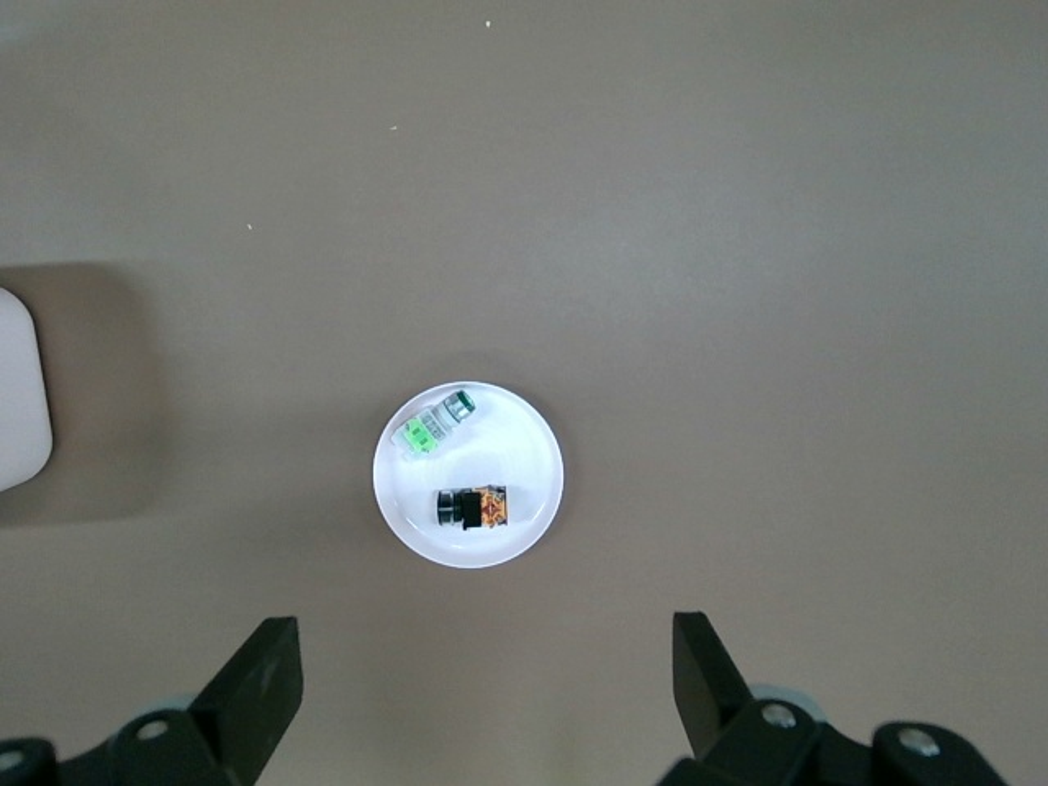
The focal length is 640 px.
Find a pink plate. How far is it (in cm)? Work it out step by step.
Location: (533, 451)
Edge pixels: (372, 475), (564, 475)
Size in pixels = 564 - 372 = 192 px
Real size ≈ 18.6 cm
Distance = focal length · real size / size in pixels = 640 · 18.6 / 192 = 62.0 cm
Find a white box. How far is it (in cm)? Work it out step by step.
Location: (20, 393)
Edge pixels: (27, 308), (27, 482)
Size in pixels = 482 - 308 = 174 px
Real size ≈ 16.8 cm
Distance = focal length · real size / size in pixels = 640 · 16.8 / 174 = 61.8 cm
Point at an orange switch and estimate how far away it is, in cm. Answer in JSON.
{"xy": [472, 510], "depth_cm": 60.6}
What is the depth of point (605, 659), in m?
0.652
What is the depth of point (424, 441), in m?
0.599
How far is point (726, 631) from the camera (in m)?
0.647
